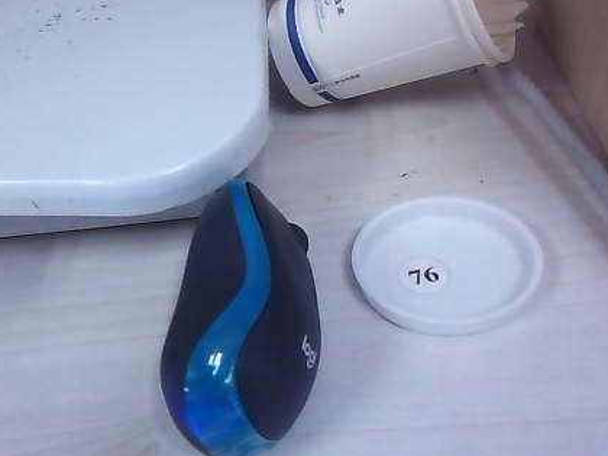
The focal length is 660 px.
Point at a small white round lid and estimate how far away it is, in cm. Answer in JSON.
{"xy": [449, 264], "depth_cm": 25.1}
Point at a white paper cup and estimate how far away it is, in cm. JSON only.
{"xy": [385, 20], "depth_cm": 27.1}
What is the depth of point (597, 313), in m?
0.230
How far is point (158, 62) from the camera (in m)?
0.280
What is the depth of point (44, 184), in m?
0.238
